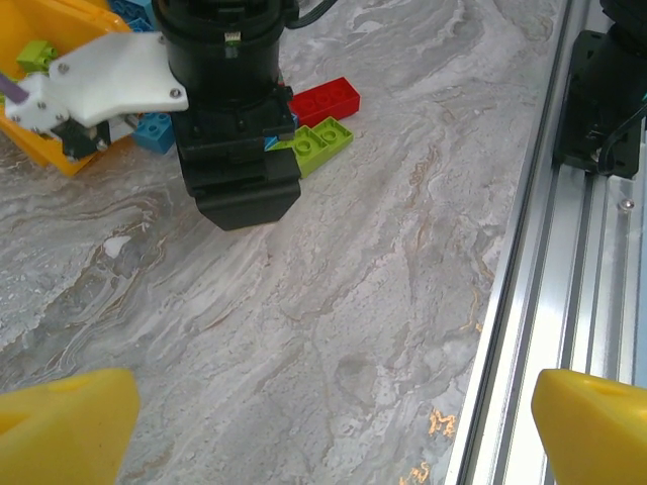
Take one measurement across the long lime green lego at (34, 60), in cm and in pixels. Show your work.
True size ≈ 3.7 cm
Endpoints: (26, 72), (48, 42)
Apparent size = √((48 − 26)² + (72 − 42)²) = 37 px
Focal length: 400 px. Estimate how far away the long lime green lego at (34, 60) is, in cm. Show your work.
Depth = focal length × true size / apparent size = 400 × 3.7 / 37 = 40.0 cm
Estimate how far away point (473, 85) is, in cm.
41.3
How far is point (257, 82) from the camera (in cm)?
19.8
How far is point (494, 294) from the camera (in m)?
0.303
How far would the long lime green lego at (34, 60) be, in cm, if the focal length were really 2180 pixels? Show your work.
Depth = focal length × true size / apparent size = 2180 × 3.7 / 37 = 218.0 cm
